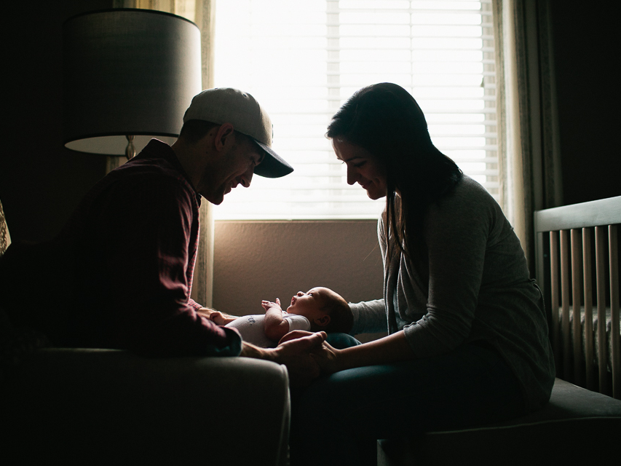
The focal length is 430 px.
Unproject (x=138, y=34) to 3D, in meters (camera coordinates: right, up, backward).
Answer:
(-0.58, 0.66, -1.43)

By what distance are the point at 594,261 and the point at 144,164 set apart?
89.9 inches

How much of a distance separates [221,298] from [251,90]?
1059mm

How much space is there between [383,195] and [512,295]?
0.44 metres

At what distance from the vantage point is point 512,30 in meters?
2.22

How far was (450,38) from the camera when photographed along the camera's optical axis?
7.50 ft

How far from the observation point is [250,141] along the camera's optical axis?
1133mm

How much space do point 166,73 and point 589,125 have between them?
2097 millimetres

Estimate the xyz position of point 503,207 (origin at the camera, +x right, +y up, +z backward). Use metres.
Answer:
(1.01, 0.13, -2.27)

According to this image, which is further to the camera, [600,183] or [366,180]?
[600,183]

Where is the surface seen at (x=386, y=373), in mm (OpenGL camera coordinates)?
(167, -309, -954)

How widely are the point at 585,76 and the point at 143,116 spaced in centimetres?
220

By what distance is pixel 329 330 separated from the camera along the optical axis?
4.98 ft

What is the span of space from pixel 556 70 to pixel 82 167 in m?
2.46

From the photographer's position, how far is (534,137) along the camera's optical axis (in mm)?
2206

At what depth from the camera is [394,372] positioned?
956 mm

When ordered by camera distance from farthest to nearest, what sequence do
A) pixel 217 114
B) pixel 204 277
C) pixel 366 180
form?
1. pixel 204 277
2. pixel 366 180
3. pixel 217 114

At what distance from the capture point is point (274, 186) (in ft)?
7.18

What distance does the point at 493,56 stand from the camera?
2.32 metres

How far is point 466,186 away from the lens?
3.50 feet

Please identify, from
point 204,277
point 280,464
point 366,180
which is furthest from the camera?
point 204,277

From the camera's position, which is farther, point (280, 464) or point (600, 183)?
point (600, 183)

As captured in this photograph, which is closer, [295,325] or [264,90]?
[295,325]
